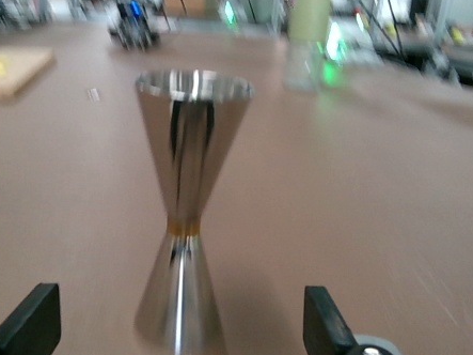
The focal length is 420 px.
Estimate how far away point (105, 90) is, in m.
0.633
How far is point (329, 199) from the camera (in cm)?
33.5
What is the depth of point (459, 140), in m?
0.523
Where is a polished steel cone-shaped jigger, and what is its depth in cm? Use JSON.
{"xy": [192, 109], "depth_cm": 14.6}
